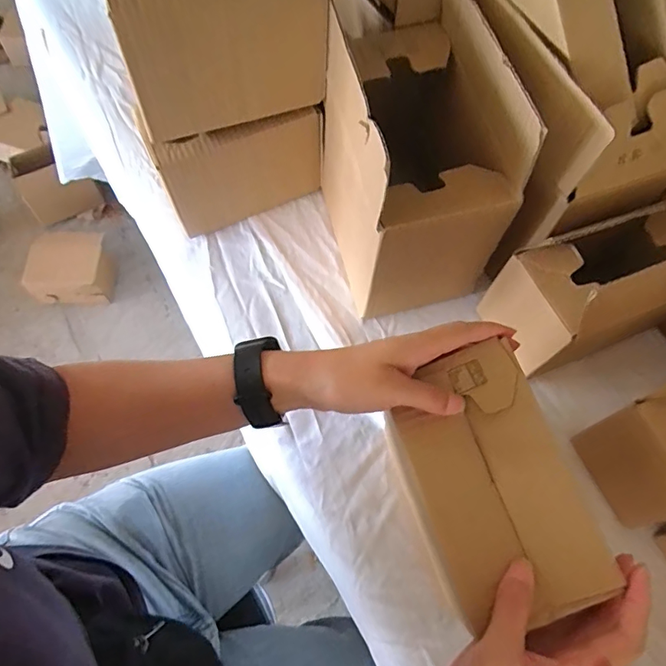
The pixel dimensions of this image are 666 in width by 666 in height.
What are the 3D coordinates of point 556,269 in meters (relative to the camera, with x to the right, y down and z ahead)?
(0.199, -0.055, 0.441)

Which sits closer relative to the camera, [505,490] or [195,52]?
[505,490]

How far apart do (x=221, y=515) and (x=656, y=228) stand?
0.541m

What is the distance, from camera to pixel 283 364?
32.6 cm

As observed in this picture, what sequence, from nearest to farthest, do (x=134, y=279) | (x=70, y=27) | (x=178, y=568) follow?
(x=178, y=568) < (x=70, y=27) < (x=134, y=279)

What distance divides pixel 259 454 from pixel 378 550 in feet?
0.626

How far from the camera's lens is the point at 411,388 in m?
0.317

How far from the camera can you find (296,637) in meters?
0.520

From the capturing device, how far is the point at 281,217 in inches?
23.97

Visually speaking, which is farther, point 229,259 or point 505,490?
point 229,259

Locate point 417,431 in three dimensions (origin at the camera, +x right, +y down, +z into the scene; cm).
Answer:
(5.9, 7.0, 33.6)

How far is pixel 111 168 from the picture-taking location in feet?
3.863

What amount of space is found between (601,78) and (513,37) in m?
0.085

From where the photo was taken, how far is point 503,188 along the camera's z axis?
0.416 metres

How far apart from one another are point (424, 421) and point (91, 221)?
4.189ft

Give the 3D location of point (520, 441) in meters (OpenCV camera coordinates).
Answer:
(0.125, 0.074, 0.324)

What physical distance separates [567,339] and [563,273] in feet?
0.197

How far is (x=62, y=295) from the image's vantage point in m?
1.161

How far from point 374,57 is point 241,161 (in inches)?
6.59

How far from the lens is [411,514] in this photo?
460 mm

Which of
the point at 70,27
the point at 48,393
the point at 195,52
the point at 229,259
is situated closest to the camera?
the point at 48,393

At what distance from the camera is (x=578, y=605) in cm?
28.3

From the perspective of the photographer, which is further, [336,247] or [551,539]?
[336,247]
